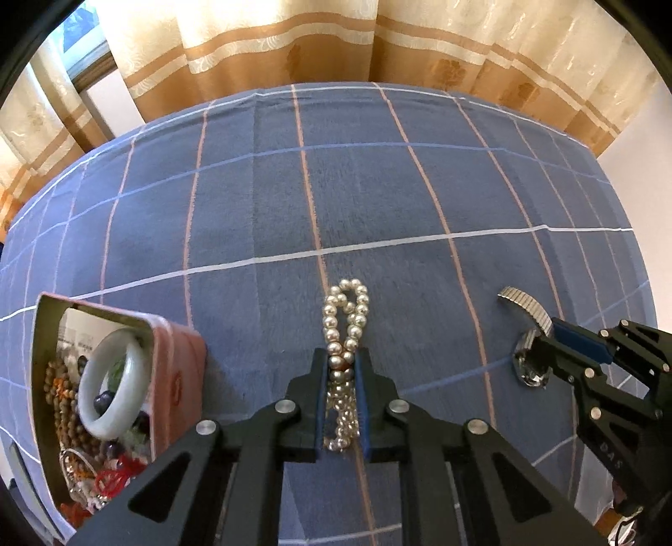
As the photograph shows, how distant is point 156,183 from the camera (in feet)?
0.550

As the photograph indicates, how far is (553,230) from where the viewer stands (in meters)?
0.176

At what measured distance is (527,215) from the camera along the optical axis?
0.177 meters

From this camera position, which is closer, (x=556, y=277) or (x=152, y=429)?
(x=152, y=429)

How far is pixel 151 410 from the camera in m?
0.082

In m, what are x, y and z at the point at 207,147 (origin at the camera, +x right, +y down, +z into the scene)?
(-0.113, -0.123, 0.178)

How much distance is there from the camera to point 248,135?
183 millimetres

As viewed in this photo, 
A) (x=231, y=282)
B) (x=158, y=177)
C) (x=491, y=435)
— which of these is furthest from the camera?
(x=158, y=177)

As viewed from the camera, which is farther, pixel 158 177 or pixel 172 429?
pixel 158 177

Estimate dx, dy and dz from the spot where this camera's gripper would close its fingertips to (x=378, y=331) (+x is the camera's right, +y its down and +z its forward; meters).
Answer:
(0.023, -0.011, 0.015)

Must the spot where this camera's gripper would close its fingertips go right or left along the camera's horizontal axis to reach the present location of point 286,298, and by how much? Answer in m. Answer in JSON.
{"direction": "left", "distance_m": 0.030}

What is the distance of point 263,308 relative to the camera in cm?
14.6

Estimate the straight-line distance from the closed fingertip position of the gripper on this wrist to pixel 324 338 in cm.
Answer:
1.6

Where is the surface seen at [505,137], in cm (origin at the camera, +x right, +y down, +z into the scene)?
(19.0, -17.2, 20.9)

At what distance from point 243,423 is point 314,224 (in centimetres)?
12.6

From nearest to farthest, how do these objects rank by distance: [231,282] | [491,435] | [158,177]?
[491,435]
[231,282]
[158,177]

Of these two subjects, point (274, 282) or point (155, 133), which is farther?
point (155, 133)

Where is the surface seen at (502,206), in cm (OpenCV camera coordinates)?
(13.7, -7.0, 17.7)

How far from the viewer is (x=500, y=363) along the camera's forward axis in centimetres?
14.1

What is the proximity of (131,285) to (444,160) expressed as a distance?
268 mm

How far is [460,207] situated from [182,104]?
66.3cm

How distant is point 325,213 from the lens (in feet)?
0.544

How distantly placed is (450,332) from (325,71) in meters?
0.636

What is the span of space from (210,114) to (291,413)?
10.33 inches

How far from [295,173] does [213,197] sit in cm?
6.3

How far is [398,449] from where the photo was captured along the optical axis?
6.5 centimetres

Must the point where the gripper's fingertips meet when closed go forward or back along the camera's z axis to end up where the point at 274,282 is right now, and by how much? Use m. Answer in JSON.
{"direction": "forward", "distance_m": 0.020}
